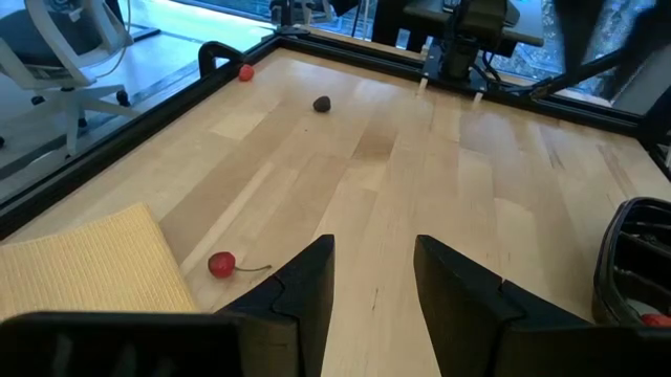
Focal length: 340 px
Query: Please give the three-axis offset from the jaws to the stemmed red fruit at (221,265). (Unit: centimetres) Roughly is fine. Number only. Count right and down and forward as positive.
Result: -11, +10, +14
